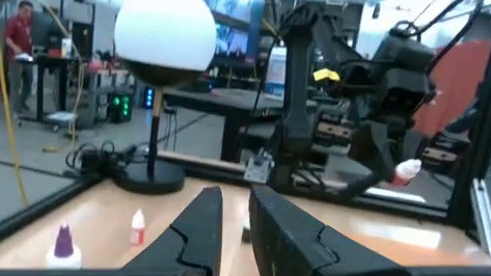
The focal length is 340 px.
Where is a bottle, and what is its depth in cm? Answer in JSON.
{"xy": [137, 239], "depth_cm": 47.7}
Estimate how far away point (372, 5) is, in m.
4.348
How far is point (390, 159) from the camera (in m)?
0.398
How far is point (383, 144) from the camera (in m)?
0.405
